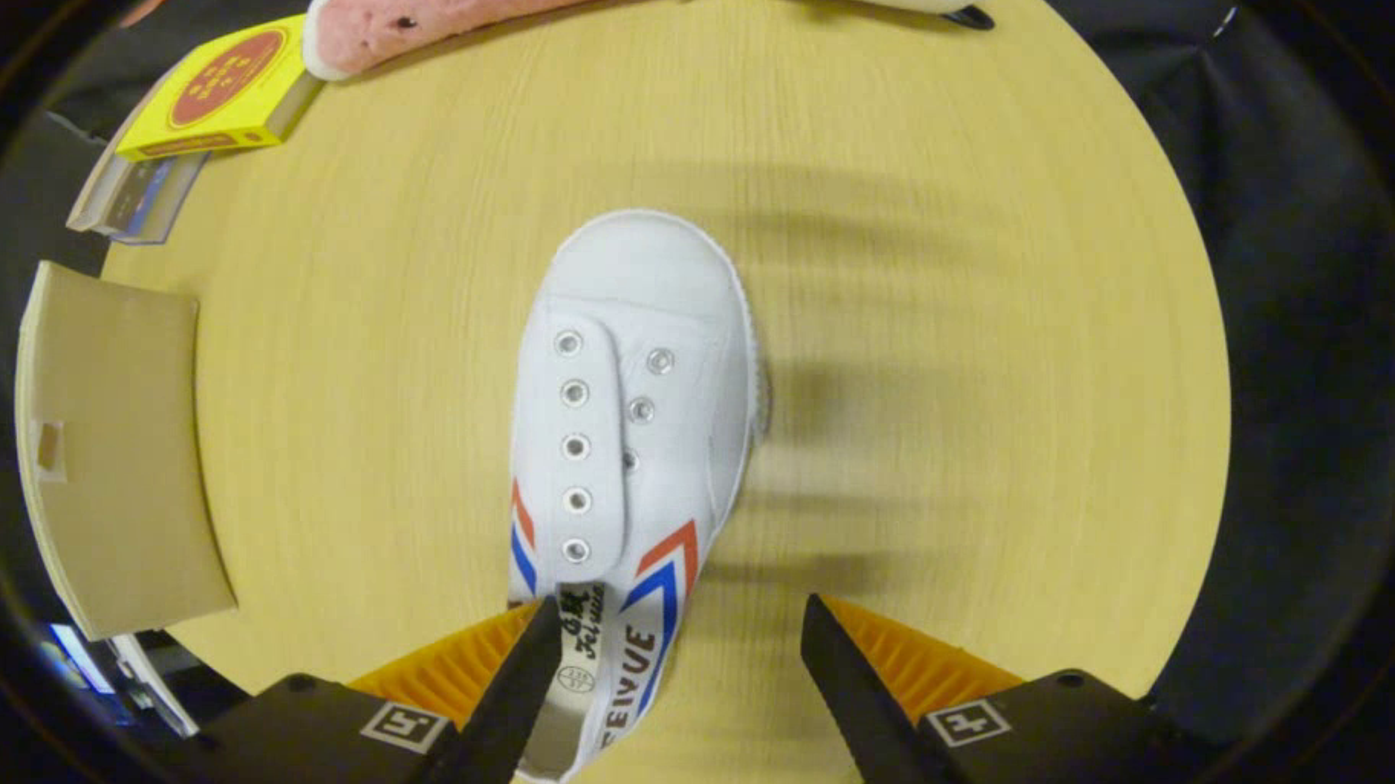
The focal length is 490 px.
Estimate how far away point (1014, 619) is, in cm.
16.7
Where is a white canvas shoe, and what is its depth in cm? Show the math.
Pixel: (641, 411)
Edge pixels: (511, 493), (731, 504)
Apparent size = sqrt((731 - 511)**2 + (504 - 493)**2) = 220 px
Real size ~ 7.1 cm
Depth = focal length * real size / apparent size = 490 * 7.1 / 220 = 15.8 cm
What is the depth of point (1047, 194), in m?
0.188
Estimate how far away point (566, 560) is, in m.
0.144
